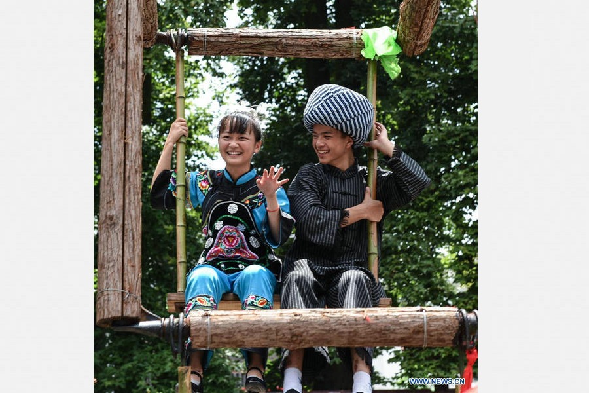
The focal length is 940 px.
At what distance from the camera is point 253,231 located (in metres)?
5.17

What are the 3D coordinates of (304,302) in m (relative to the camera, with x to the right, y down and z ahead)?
(0.05, 0.55, 4.84)

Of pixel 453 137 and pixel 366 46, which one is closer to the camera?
pixel 366 46

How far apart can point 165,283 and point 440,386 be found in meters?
3.67

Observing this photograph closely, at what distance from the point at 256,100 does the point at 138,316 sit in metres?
8.16

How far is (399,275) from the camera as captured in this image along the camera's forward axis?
1062 centimetres

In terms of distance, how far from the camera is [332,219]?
5.10 metres

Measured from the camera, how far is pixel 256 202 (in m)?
5.22

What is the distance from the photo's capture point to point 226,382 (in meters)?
11.2

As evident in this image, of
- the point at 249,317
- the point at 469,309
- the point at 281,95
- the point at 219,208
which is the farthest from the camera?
the point at 281,95

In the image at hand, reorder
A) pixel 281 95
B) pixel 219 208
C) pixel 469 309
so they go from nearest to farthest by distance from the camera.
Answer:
1. pixel 219 208
2. pixel 469 309
3. pixel 281 95

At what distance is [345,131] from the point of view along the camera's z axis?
5.29 m

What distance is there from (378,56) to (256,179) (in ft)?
3.85

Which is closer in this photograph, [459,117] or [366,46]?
[366,46]

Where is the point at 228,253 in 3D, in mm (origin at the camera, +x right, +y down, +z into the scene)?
(-362, 309, 5109)

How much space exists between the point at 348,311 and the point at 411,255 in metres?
6.59

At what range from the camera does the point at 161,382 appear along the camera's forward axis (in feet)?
35.8

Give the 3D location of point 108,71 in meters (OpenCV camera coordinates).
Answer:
(-0.90, -0.61, 4.53)

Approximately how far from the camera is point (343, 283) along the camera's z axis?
4902 mm

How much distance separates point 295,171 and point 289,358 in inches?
265

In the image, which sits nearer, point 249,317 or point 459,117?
point 249,317

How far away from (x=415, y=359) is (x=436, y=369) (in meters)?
0.32

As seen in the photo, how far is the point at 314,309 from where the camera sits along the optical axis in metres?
4.37
